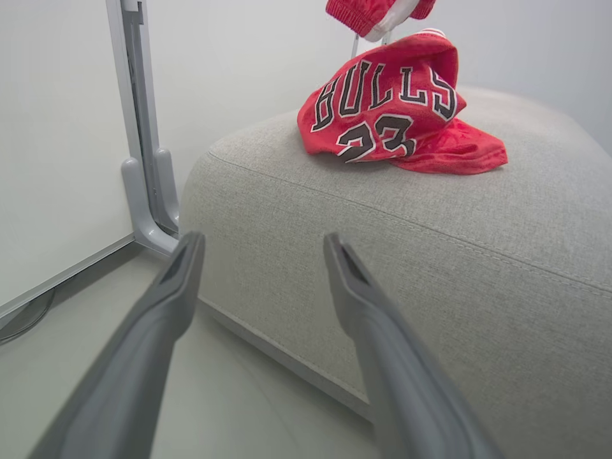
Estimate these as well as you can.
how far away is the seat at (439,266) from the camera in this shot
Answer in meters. 0.277m
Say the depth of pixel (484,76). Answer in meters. 1.085m
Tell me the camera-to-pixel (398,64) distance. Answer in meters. 0.327m
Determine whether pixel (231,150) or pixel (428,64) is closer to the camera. pixel (428,64)
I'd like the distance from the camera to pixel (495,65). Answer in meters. 1.056m
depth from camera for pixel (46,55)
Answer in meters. 0.386m
